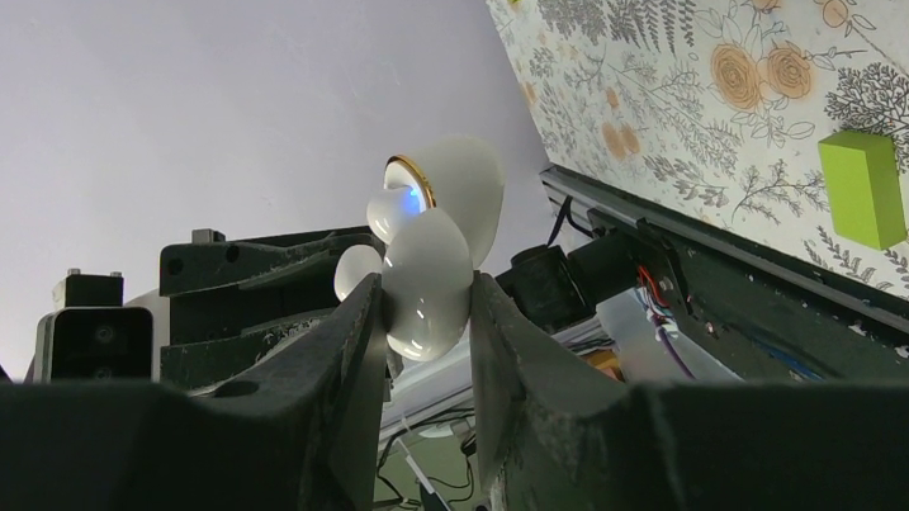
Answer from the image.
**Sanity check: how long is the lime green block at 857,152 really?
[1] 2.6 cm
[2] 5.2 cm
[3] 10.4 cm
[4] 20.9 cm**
2

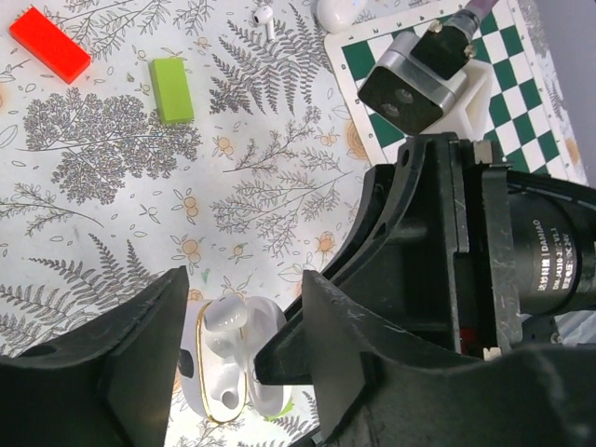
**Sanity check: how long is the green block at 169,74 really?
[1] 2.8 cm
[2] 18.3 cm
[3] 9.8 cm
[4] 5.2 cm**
4

